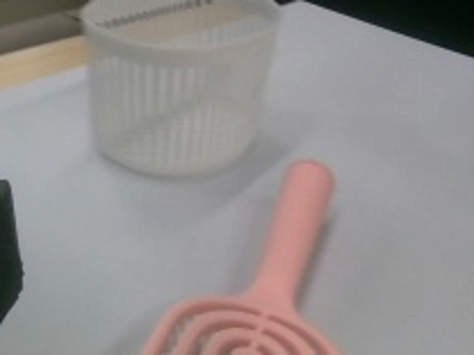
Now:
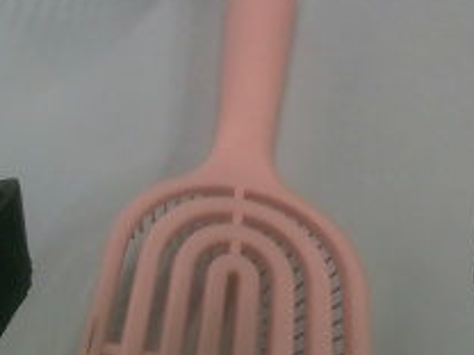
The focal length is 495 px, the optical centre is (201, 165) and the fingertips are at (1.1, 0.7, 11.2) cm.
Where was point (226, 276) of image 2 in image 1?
out of view
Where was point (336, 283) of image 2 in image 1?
out of view
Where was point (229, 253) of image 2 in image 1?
[248, 347]
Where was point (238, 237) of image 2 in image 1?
[257, 339]
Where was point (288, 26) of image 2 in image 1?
[319, 216]
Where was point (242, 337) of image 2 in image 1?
out of view
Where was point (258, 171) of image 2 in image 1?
[282, 305]
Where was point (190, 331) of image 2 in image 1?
out of view
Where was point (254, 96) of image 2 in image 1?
[286, 256]
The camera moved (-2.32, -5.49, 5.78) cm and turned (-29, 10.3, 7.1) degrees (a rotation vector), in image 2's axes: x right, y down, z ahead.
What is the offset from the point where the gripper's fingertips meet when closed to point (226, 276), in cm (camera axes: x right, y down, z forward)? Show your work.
Same point in image 1: out of view, so can't triangulate
Depth ≈ 13.4 cm
Right of the camera = (x − centre x) × depth ÷ focal length = (226 − 201) × 13.4 ÷ 495 = 0.7 cm
Down from the camera = (y − centre y) × depth ÷ focal length = (276 − 165) × 13.4 ÷ 495 = 3.0 cm
Offset = (right, down, depth) − fingertips = (0.7, 3.0, 13.4) − (1.1, 0.7, 11.2) = (-0.4, 2.3, 2.2) cm
Between the fingers? no
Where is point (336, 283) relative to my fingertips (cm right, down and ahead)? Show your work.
Same point in image 1: out of view, so can't triangulate
Depth ≈ 14.9 cm
Right of the camera = (x − centre x) × depth ÷ focal length = (336 − 201) × 14.9 ÷ 495 = 4.1 cm
Down from the camera = (y − centre y) × depth ÷ focal length = (283 − 165) × 14.9 ÷ 495 = 3.6 cm
Offset = (right, down, depth) − fingertips = (4.1, 3.6, 14.9) − (1.1, 0.7, 11.2) = (3.0, 2.9, 3.7) cm
Between the fingers? no
